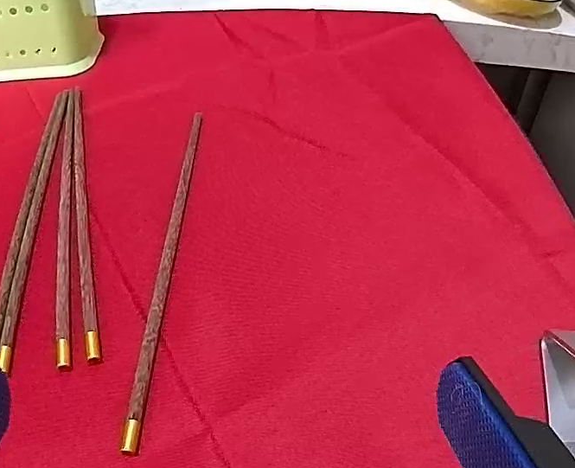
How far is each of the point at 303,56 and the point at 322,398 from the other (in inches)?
12.44

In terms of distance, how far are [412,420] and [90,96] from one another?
13.30 inches

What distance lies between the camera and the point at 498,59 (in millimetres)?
594

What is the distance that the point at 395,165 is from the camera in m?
0.363

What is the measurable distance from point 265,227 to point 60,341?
0.135 m

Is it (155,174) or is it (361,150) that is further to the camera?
(361,150)

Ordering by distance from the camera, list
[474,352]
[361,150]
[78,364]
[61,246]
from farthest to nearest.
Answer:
[361,150], [61,246], [474,352], [78,364]

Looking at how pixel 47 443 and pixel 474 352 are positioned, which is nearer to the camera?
pixel 47 443

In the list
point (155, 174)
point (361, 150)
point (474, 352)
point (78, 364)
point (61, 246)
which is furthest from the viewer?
point (361, 150)

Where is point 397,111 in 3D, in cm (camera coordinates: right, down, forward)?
(8.8, -9.6, 40.9)

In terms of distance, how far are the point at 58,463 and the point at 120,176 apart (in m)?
0.193

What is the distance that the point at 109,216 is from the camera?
0.313m

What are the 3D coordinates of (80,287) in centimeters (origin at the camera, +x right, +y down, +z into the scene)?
(-11.2, 3.0, 27.4)

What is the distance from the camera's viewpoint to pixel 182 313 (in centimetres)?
27.1

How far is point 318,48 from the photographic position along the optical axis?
46.8 cm

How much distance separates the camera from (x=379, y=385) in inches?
9.90

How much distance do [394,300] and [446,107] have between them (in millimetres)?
205

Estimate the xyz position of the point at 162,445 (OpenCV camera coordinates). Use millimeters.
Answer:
(-54, 96, 222)

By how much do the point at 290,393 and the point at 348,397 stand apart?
2.8 centimetres

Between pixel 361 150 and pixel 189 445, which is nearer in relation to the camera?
pixel 189 445

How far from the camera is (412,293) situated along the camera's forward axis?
291mm

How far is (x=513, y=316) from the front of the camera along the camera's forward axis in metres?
0.283

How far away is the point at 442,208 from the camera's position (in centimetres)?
33.7
